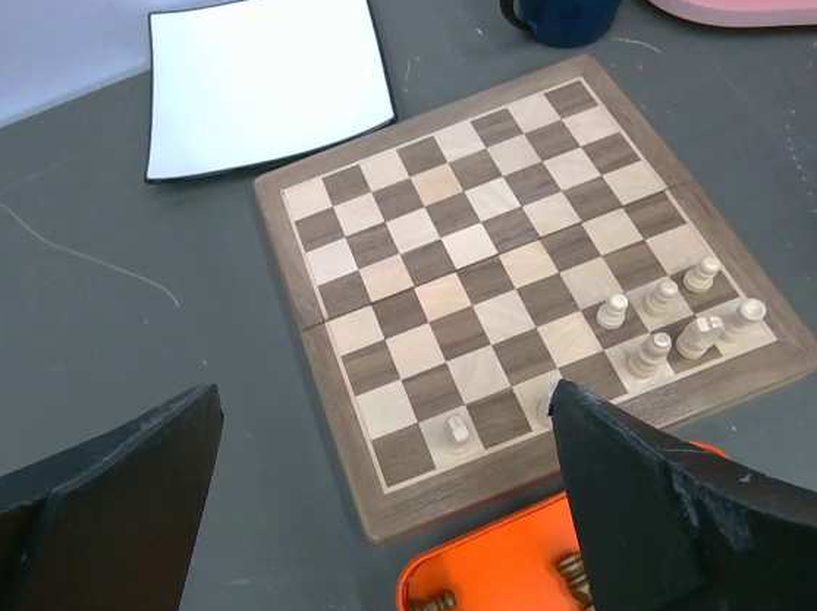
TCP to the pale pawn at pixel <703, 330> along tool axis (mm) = 119
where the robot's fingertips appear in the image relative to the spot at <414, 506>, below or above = above
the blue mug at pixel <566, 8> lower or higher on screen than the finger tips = higher
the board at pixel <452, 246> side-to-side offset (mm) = right: 47
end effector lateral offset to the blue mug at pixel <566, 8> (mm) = right: 145
